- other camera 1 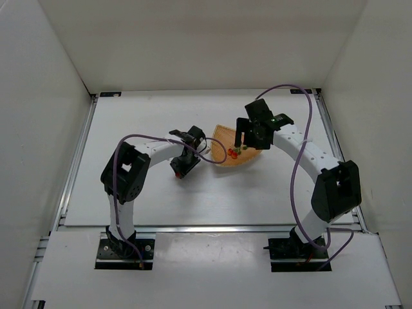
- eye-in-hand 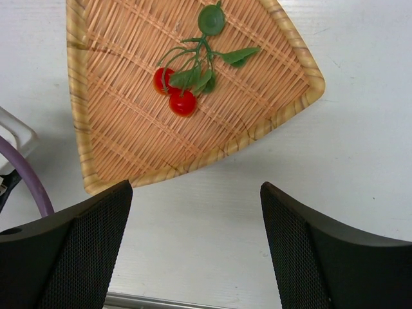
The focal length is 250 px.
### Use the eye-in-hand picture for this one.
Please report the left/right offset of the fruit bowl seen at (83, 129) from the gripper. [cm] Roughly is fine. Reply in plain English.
11 cm to the left, roughly.

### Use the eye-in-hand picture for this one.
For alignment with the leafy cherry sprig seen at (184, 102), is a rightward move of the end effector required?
no

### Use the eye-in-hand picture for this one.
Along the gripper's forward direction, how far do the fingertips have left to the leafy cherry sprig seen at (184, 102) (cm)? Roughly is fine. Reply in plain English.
10 cm ahead.

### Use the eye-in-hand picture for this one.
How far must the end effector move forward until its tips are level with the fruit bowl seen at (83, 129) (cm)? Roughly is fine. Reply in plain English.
About 9 cm.

